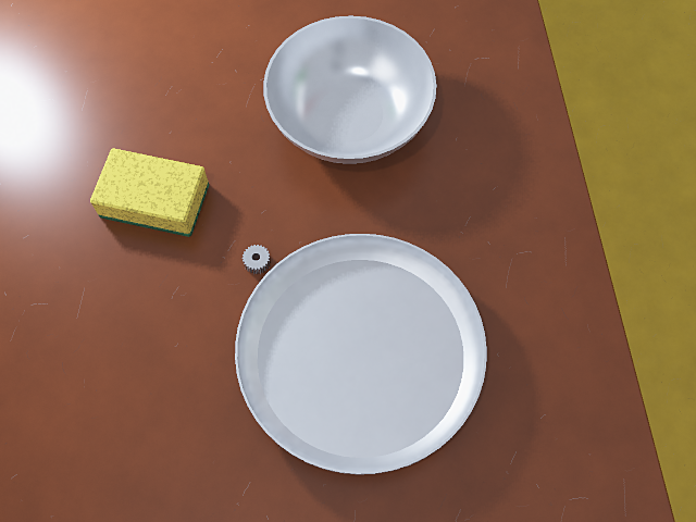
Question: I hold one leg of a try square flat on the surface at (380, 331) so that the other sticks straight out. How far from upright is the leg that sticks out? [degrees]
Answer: around 0°

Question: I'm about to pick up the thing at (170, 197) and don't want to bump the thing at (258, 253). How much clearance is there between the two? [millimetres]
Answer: around 58 mm

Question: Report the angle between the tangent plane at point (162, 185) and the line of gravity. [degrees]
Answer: around 90°

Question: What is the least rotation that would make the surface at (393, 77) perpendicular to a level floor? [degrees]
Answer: around 49°

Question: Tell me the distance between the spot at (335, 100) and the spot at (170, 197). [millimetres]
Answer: around 204 mm

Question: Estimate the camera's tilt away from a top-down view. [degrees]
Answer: around 24°

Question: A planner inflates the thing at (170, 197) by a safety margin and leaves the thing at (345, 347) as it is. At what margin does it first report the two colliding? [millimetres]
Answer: around 93 mm

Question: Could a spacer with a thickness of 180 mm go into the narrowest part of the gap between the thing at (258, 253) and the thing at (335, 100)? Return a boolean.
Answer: false

